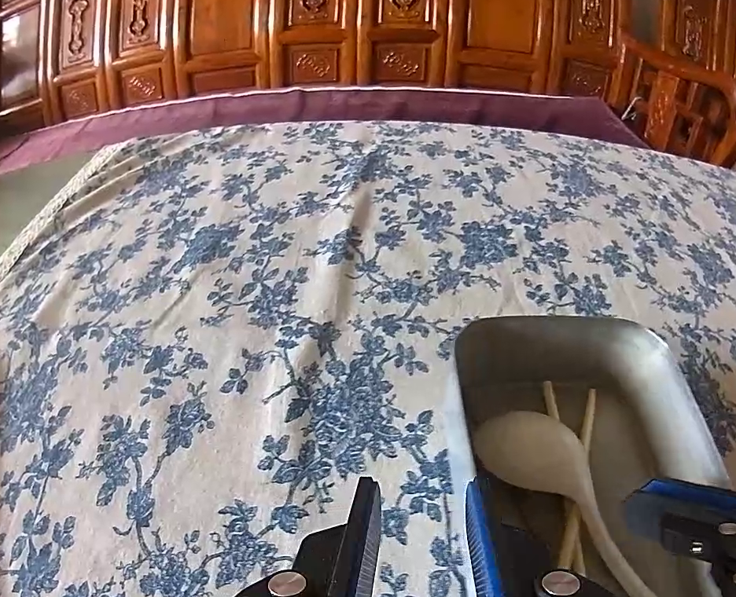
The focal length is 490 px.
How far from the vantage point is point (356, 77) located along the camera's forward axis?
115.8 centimetres

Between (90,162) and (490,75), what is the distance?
96.0 cm

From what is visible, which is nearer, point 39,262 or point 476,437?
point 476,437

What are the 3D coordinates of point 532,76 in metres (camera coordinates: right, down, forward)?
(0.405, -0.595, 1.120)

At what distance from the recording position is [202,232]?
408mm

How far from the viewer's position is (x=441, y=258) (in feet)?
1.222

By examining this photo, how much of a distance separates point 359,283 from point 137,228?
238mm

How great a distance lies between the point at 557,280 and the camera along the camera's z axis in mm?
354

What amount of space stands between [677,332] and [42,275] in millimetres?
544

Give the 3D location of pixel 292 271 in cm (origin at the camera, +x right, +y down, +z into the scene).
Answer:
(-5.7, -2.1, 36.1)

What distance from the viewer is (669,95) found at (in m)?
0.838

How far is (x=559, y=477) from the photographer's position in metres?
0.205

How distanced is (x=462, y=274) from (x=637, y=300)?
0.141m

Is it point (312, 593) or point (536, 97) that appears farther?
point (536, 97)

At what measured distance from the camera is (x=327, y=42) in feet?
3.651

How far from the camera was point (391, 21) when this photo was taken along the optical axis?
1.081m

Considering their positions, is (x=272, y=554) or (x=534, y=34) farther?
(x=534, y=34)

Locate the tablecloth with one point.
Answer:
(189, 324)
